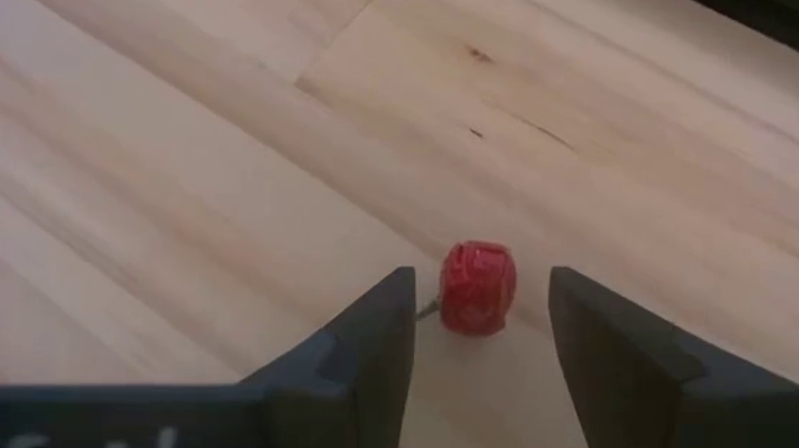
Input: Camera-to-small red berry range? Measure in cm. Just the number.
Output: 11.6
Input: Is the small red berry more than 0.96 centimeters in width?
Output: Yes.
